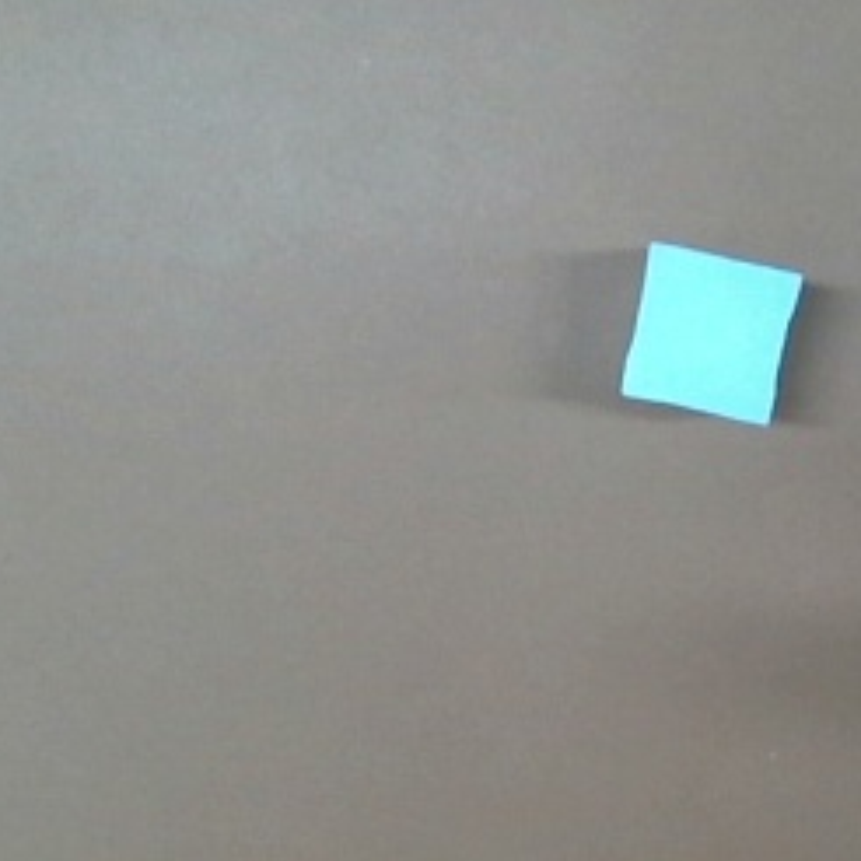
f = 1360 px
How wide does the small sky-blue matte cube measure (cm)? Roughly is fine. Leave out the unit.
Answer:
6
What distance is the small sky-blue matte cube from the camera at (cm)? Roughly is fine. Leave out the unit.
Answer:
52
